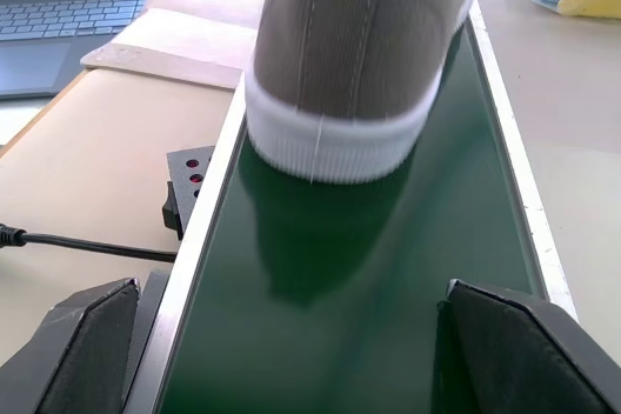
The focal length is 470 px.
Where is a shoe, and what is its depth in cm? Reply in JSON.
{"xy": [342, 77], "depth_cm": 10.8}
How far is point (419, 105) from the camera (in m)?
0.118
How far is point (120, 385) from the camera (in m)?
0.087
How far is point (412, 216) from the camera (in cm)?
11.8
